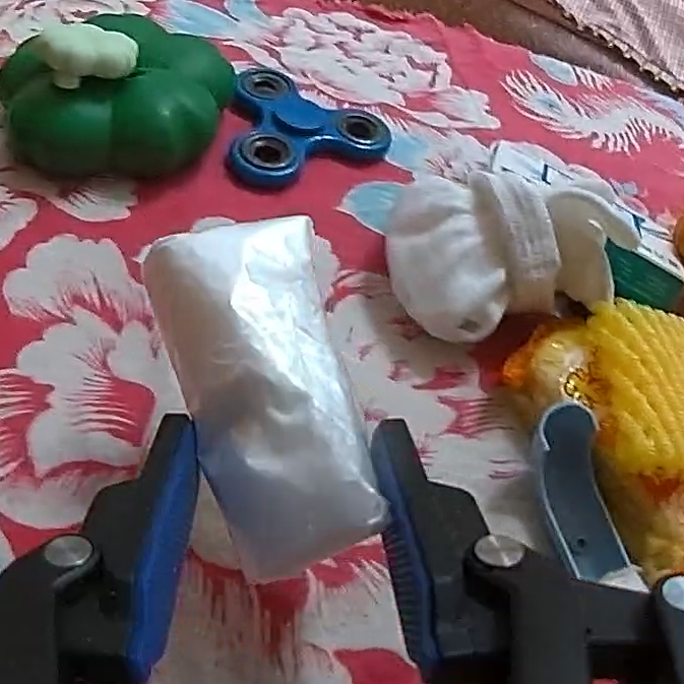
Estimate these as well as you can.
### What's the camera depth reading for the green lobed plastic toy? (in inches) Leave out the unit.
8.0

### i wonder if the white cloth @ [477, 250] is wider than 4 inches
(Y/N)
N.

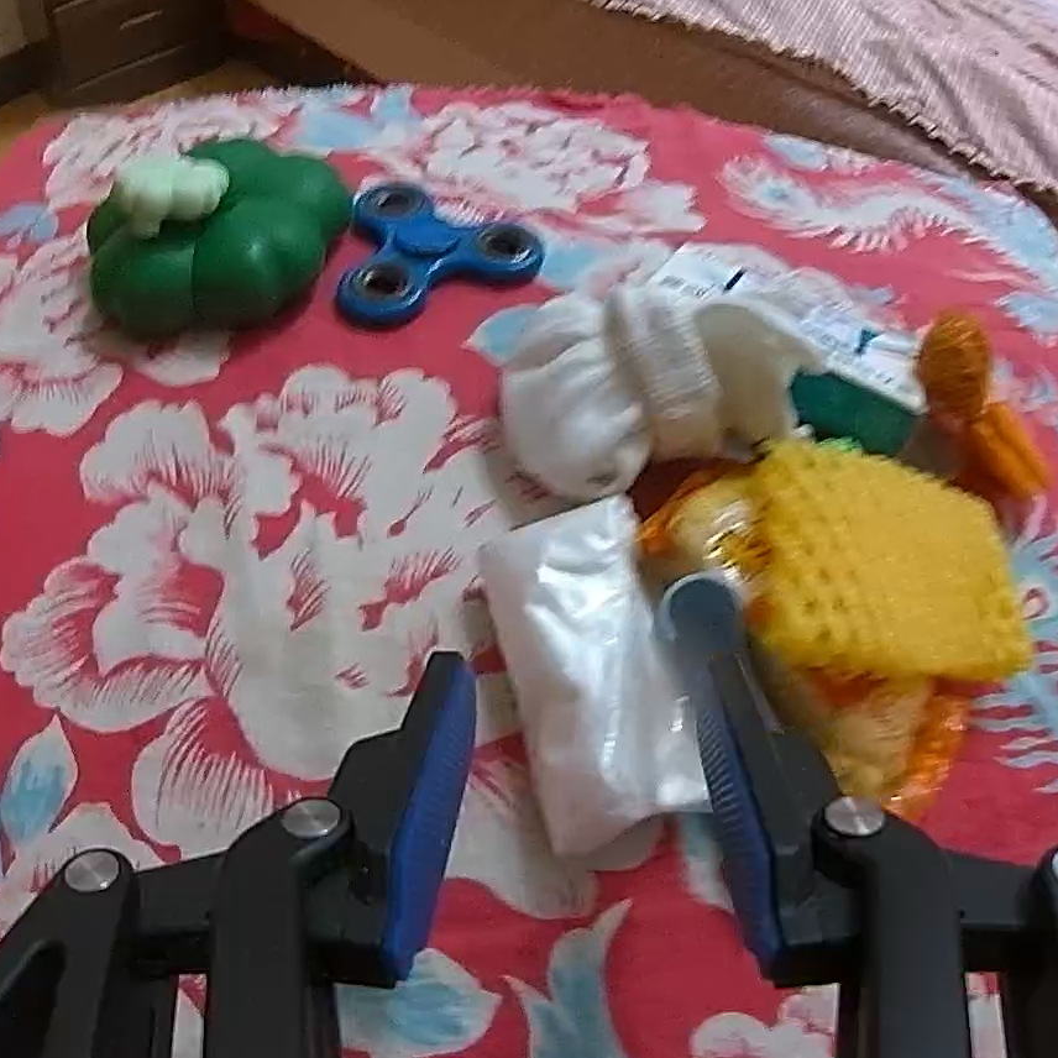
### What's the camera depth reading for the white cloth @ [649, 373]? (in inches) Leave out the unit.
7.2

